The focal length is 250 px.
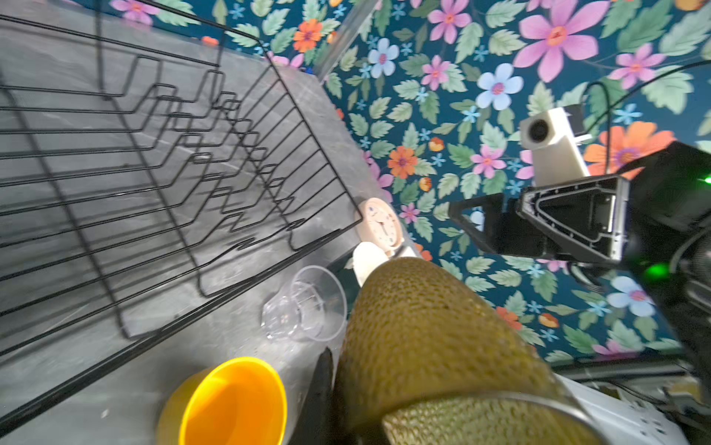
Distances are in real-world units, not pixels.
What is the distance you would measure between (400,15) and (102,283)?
30.71 inches

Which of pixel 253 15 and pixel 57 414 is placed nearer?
pixel 57 414

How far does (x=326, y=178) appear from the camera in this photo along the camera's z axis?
0.561m

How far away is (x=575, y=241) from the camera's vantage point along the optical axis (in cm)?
19.9

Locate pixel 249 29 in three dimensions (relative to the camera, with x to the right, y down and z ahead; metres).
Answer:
(-0.204, -0.410, 0.554)

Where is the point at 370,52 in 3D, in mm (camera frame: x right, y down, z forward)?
(84, -454, 699)

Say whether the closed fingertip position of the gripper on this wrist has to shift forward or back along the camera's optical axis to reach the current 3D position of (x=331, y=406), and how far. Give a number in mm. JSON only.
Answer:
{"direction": "back", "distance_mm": 22}

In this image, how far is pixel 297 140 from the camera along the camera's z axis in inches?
21.70

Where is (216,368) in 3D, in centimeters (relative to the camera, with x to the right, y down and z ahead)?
(-9.6, 10.4, 19.4)

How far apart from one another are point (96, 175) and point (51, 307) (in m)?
0.136

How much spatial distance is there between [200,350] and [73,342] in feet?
0.340

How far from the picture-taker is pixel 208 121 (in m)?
0.414

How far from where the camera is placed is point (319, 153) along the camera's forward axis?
58.6 centimetres

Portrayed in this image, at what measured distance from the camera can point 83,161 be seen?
277 millimetres

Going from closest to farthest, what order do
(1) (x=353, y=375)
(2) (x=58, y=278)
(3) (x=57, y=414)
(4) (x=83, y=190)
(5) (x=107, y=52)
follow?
1. (1) (x=353, y=375)
2. (3) (x=57, y=414)
3. (2) (x=58, y=278)
4. (4) (x=83, y=190)
5. (5) (x=107, y=52)

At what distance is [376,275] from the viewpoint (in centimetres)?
11.1

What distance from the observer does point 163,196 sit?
31.4cm

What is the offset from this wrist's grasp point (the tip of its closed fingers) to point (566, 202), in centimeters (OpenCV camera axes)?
(20.1, -7.0, 12.6)

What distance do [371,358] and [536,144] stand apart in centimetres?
29.1

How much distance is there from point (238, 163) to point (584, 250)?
443 millimetres

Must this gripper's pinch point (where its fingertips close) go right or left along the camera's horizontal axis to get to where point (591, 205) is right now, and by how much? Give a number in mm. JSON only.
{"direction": "right", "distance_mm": 208}

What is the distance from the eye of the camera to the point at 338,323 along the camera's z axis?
310mm

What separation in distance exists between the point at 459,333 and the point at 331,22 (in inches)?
31.80

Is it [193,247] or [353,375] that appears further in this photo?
[193,247]

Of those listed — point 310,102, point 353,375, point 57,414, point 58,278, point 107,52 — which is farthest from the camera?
point 310,102

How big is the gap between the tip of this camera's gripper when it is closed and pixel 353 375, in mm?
29

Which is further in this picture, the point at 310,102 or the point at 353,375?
the point at 310,102
